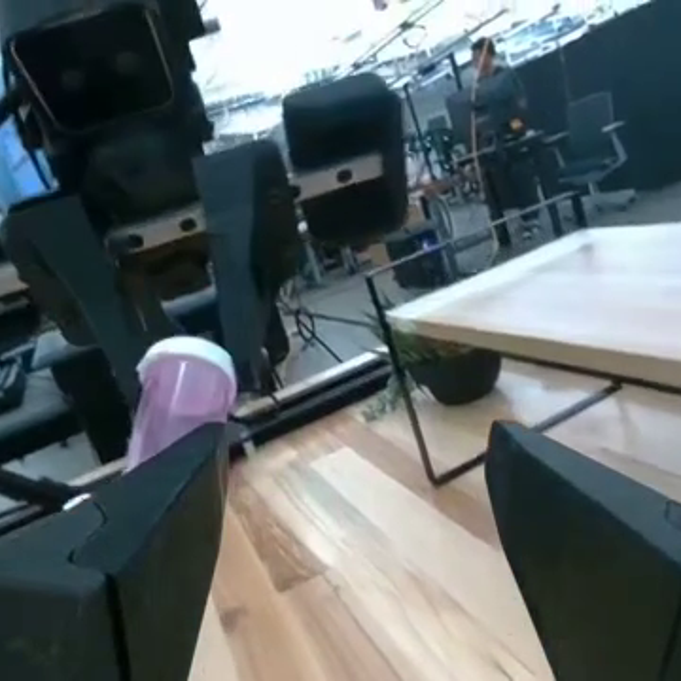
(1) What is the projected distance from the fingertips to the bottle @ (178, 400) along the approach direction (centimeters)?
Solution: Something like 4.5 centimeters.
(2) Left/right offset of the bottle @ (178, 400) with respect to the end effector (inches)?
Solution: Should be 1.7 inches to the left.
